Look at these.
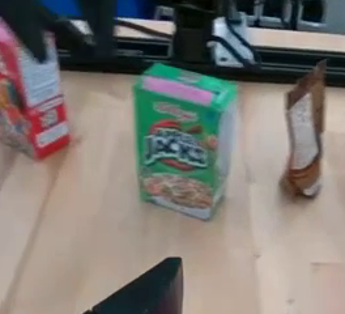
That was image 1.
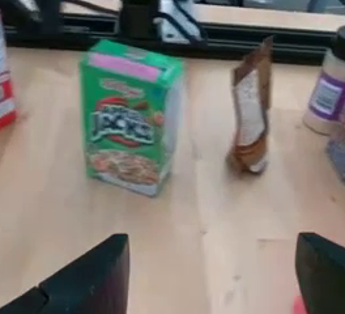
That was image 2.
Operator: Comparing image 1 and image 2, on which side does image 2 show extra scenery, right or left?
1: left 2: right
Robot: 2: right
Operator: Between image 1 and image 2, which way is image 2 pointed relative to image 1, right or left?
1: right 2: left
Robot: 1: right
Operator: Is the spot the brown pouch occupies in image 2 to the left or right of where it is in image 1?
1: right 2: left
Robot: 2: left
